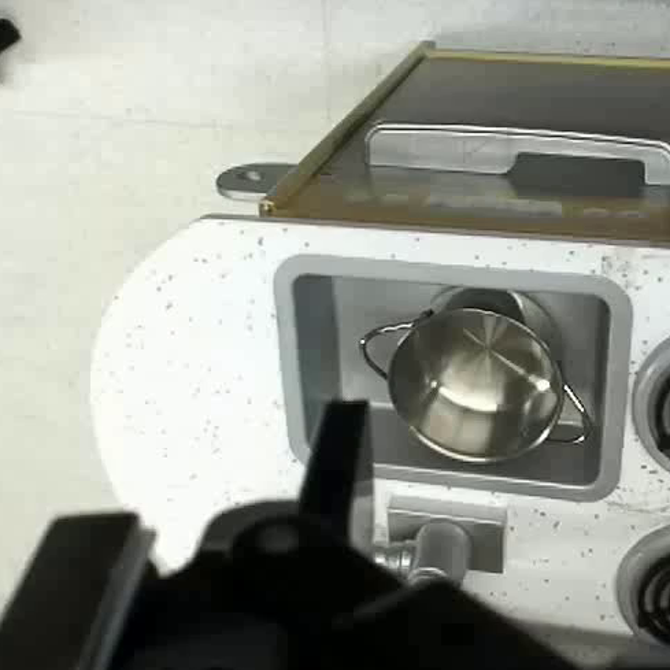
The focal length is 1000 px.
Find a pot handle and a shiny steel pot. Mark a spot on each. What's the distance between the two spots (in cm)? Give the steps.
Pot handle: pixel (392, 328), depth ≈ 76.5 cm
Shiny steel pot: pixel (482, 393), depth ≈ 77.6 cm
Gap across the image ≈ 8.6 cm
Depth gap = 77.6 - 76.5 = 1.1 cm
Distance = sqrt(gap across the image^2 + depth gap^2) = sqrt(8.6^2 + 1.1^2) = 8.7 cm
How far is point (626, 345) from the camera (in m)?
0.691
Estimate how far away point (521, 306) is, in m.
0.757
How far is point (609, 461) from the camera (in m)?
0.738
